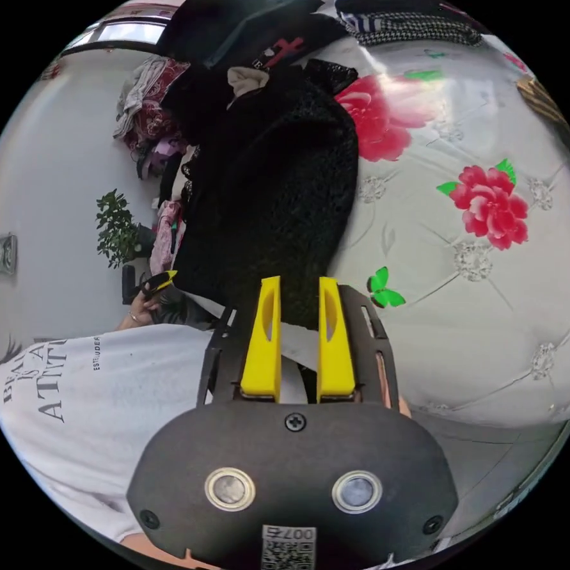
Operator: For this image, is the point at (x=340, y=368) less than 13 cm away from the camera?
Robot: yes
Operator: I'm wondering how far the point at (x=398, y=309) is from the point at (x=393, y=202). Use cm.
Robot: Just about 10.7 cm.
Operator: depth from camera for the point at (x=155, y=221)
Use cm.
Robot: Depth: 118.7 cm.
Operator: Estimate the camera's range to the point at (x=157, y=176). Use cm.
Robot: The camera is 106.2 cm from the point at (x=157, y=176).
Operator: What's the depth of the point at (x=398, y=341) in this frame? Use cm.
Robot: Estimated at 14.1 cm.
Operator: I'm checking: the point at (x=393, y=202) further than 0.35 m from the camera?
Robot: no
